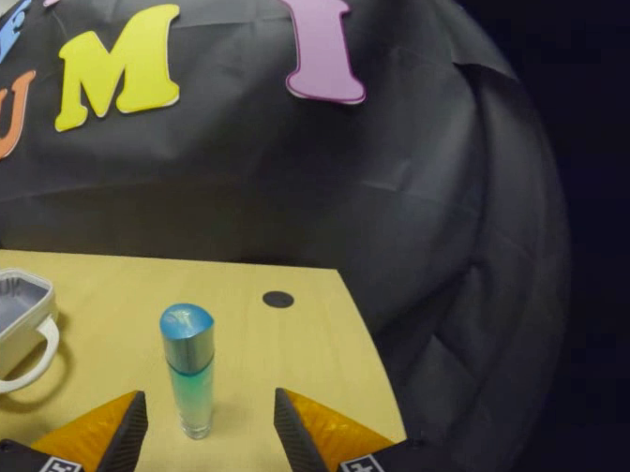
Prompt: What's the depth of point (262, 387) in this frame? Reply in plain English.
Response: Point (262, 387) is at a depth of 32.5 centimetres.

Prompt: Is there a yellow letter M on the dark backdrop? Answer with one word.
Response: Yes

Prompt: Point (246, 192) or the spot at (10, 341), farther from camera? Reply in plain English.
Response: Seen from the camera, of point (246, 192) and the spot at (10, 341) the further one is point (246, 192).

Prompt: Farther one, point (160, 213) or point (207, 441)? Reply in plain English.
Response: Of point (160, 213) and point (207, 441), the one farther from the camera is point (160, 213).

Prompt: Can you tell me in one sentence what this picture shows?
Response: A gripper with orange and black fingers faces a light yellow tabletop with a blue-capped tube standing on it and a white-handled container at the left, in front of a black backdrop with colourful letters.

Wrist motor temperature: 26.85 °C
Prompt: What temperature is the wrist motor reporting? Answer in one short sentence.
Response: The wrist motor is reporting 26.85 °C.

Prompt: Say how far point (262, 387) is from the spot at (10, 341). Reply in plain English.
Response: The distance from point (262, 387) to the spot at (10, 341) is 33.5 centimetres.

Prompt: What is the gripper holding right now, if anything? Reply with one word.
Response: Nothing

